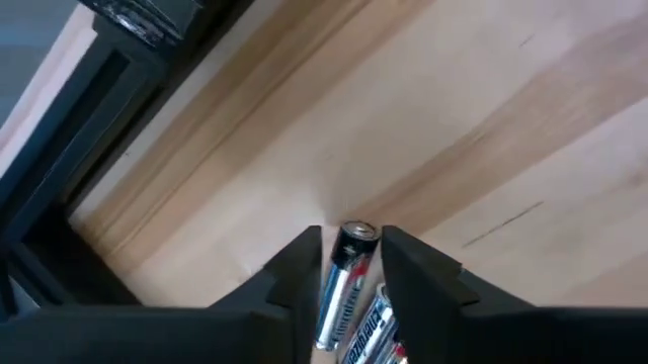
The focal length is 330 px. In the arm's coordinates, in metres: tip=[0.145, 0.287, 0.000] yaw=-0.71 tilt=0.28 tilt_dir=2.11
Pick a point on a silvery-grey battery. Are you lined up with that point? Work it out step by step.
Silvery-grey battery: at (347, 272)
Spot straight below the gripper: (357, 238)
Error right in the image: about -0.003 m
Error up in the image: about -0.012 m
Image right, in the arm's axes = (cos(yaw), sin(yaw)) = (cos(-0.71), sin(-0.71)) = (0.758, -0.652)
Image up, in the arm's axes = (-sin(yaw), cos(yaw)) = (0.652, 0.758)
Move = error right * image right + error up * image up = -0.003 * (0.758, -0.652) + (-0.012) * (0.652, 0.758) = (-0.010, -0.007) m
Goal = tip + move = (0.145, 0.287) + (-0.010, -0.007) = (0.135, 0.280) m
Distance to move = sqrt((-0.010)^2 + (-0.007)^2) = 0.012 m
Lined up (within 0.02 m)? 0.012 < 0.02, so yes
